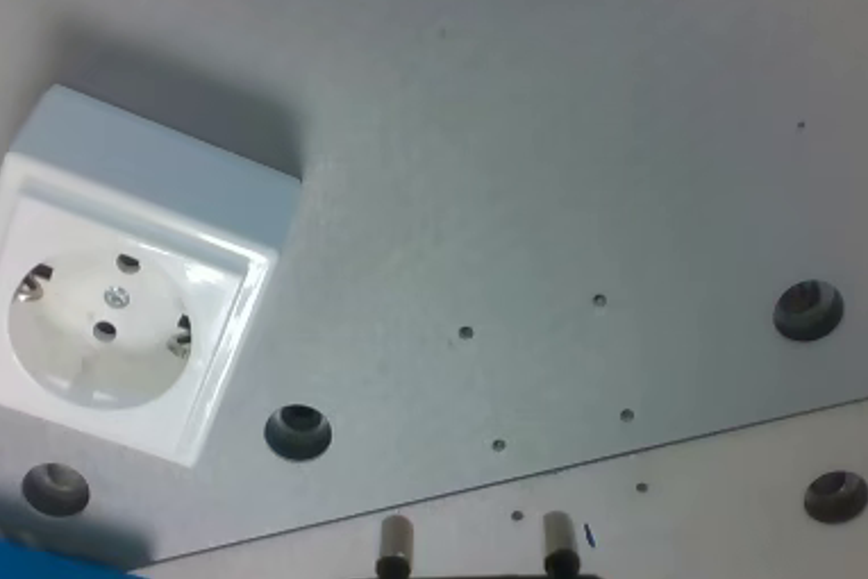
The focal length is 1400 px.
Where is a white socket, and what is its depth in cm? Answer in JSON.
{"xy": [130, 248], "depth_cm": 29.7}
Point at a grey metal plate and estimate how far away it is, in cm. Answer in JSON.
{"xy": [675, 55], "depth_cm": 33.1}
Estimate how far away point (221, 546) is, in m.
0.393
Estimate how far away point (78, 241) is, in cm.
29.5
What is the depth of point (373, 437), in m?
0.376
